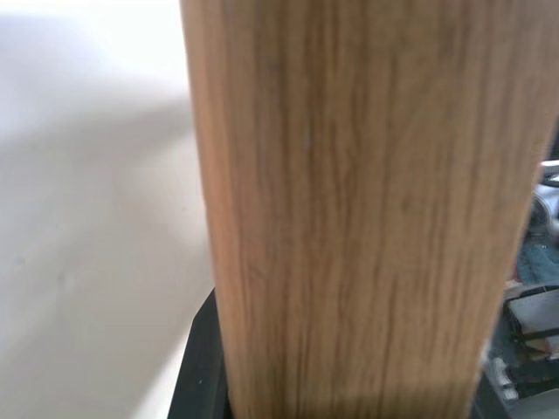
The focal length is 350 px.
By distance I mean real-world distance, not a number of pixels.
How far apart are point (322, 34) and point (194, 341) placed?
5.8cm

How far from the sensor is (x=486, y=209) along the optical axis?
0.160 ft

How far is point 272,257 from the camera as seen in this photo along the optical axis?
0.052 meters

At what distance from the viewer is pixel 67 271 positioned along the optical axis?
13.5 centimetres

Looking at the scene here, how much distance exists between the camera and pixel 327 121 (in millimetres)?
46

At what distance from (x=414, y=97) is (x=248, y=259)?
33 millimetres

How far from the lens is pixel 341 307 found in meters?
0.054

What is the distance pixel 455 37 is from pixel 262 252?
0.127 ft

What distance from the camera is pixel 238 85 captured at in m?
0.044

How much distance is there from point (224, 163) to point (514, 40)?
0.040 m

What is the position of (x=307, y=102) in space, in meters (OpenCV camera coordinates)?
(0.004, -0.014, 0.045)

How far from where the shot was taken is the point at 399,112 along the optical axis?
0.046 meters

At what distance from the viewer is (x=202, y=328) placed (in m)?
0.069

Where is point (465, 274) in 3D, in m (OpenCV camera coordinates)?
(0.028, 0.010, 0.051)

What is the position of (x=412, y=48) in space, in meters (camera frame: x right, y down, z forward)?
(0.017, -0.021, 0.044)

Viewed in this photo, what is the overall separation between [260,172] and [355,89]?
0.055ft

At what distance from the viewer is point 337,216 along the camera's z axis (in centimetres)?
5.0
